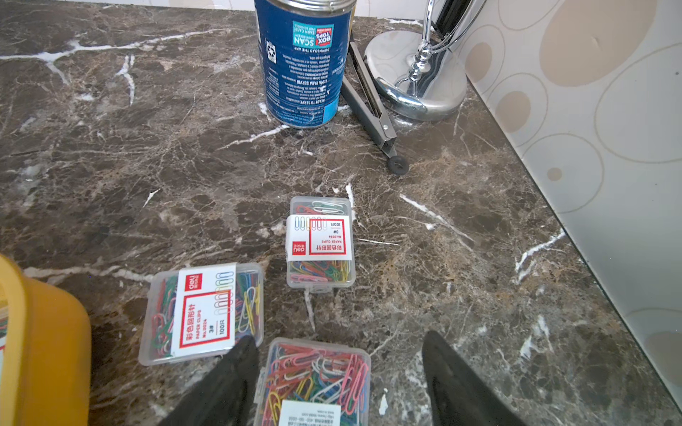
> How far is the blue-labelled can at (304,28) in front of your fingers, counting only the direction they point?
Around 153 millimetres
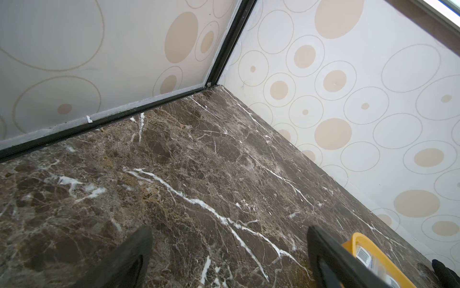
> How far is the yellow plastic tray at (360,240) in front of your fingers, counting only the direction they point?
Around 114 millimetres
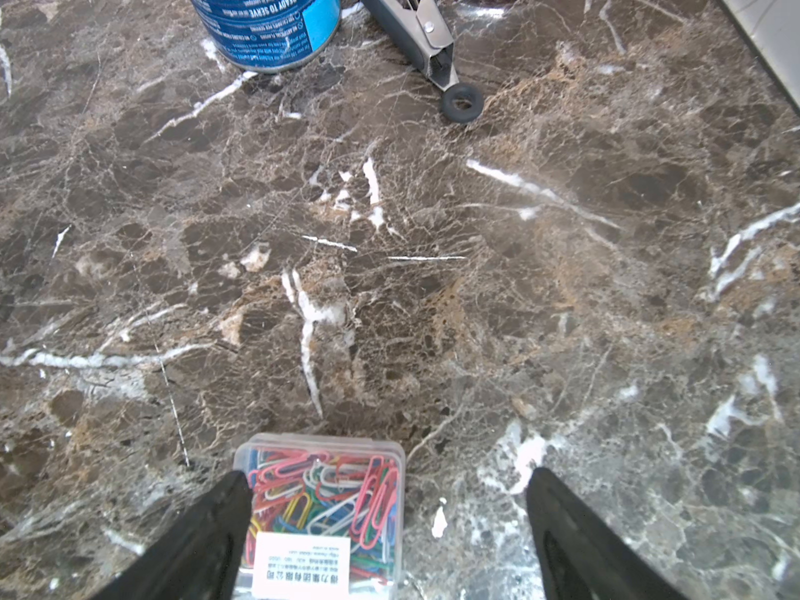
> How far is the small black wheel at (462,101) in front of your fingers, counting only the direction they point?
Around 156 millimetres
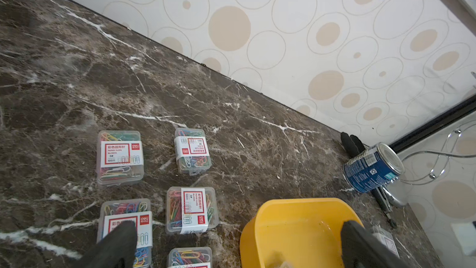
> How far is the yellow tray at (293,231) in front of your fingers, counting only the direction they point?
Around 173 millimetres
